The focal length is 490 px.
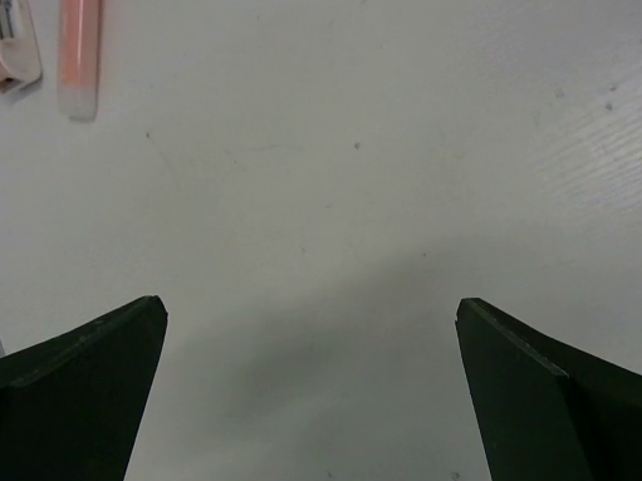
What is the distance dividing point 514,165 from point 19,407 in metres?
0.182

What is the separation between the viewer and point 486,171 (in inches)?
7.90

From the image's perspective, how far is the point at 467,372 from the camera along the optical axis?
139 millimetres

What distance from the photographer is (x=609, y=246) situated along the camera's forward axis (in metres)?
0.183

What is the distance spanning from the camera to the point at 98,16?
0.281 metres

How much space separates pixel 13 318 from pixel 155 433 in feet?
0.440

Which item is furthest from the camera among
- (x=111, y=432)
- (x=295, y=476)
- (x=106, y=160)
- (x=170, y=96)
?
(x=106, y=160)

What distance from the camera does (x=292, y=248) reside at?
239 mm

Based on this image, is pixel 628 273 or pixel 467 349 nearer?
pixel 467 349

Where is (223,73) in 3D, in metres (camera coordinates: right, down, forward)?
(-0.050, -0.085, 0.253)

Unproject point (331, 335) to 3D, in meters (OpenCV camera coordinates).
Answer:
(0.005, 0.045, 0.232)

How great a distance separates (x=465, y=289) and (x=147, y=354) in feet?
0.426

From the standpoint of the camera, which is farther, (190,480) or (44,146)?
(44,146)

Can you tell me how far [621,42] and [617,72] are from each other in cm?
1.1

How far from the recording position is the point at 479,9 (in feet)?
0.657

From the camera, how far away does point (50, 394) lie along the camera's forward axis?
9.0cm

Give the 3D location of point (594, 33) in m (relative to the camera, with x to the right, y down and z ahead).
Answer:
(0.103, -0.078, 0.183)

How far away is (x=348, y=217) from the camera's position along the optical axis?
0.227m

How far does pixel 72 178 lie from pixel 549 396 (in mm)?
294

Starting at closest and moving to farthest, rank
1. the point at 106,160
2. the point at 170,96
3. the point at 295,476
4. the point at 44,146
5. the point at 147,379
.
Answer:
1. the point at 147,379
2. the point at 295,476
3. the point at 170,96
4. the point at 106,160
5. the point at 44,146

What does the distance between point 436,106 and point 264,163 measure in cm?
8.7

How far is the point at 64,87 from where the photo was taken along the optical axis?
28.2 centimetres

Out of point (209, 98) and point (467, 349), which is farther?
point (209, 98)
